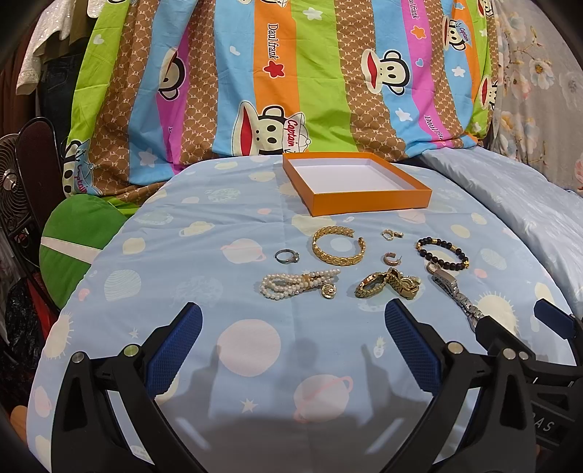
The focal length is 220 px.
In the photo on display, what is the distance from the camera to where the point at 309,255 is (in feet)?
0.750

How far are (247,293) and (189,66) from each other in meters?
0.752

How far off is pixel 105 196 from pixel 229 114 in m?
0.411

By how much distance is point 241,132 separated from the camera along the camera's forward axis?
0.555 metres

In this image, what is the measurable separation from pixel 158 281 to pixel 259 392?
0.476ft

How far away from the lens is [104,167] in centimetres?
41.2

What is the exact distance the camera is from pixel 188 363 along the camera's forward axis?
129 mm

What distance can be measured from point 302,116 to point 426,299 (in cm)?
56.5

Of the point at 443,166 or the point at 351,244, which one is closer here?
the point at 351,244

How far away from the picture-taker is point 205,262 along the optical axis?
218mm

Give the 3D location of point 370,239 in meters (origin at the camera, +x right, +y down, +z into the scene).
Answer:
(0.092, 0.004, 0.249)

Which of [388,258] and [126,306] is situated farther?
[388,258]

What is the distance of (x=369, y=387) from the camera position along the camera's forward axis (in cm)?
11.8

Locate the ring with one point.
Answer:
(286, 256)

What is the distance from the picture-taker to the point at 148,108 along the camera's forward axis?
454 mm

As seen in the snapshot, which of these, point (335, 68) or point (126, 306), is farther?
point (335, 68)

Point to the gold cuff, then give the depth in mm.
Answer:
(337, 247), 238 mm

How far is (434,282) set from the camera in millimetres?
191

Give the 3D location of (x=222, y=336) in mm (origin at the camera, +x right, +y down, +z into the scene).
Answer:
(-52, 76, 152)

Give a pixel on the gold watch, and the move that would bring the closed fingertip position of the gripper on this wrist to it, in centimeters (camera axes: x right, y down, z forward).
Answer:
(386, 284), offset (9.0, 1.0, 6.3)

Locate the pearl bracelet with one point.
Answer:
(291,285)
